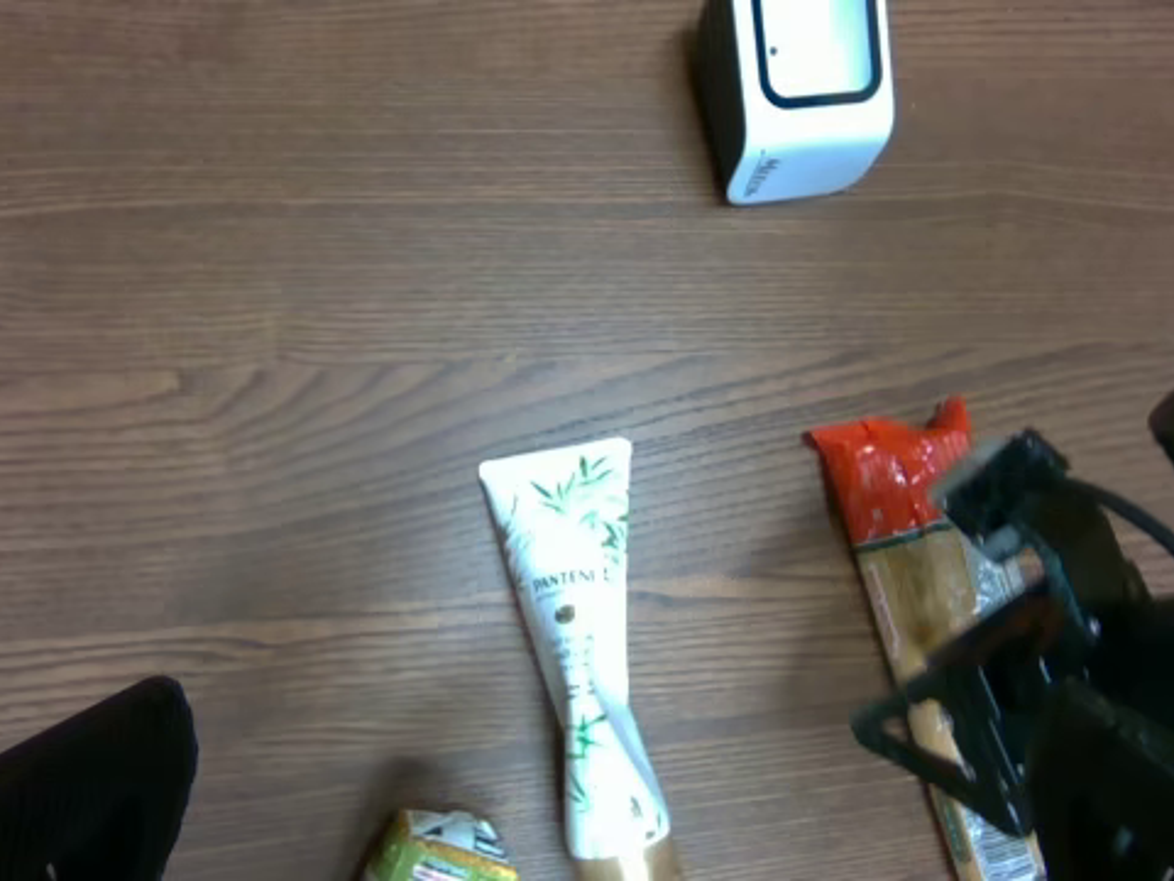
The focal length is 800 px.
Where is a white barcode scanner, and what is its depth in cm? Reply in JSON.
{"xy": [793, 52], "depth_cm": 41.2}
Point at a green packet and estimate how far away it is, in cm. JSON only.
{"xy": [439, 845], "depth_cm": 33.4}
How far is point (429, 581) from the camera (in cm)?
39.4
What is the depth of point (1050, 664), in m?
0.272
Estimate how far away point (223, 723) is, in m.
0.364
